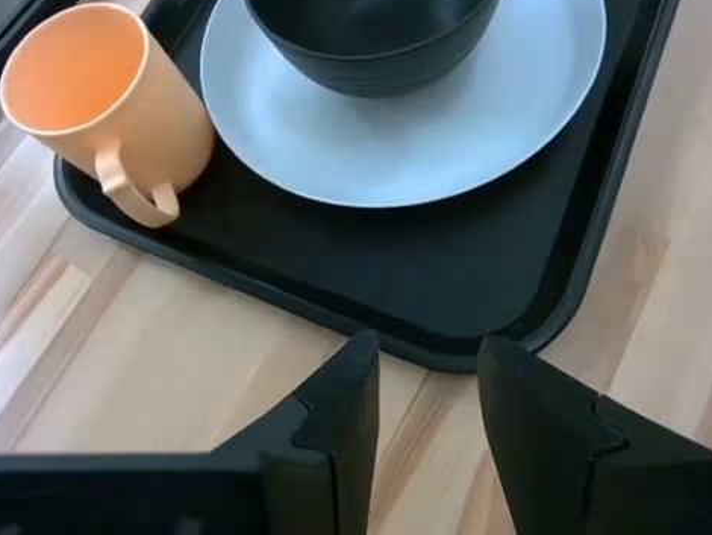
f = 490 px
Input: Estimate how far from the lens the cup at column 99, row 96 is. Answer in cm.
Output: roughly 29.1 cm
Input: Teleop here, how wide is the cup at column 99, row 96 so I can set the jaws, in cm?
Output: roughly 7.5 cm
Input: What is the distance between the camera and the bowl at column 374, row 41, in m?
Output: roughly 0.324 m
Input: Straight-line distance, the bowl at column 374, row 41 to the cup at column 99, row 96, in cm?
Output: roughly 17.4 cm
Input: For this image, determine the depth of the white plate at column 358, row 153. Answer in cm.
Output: roughly 31.0 cm
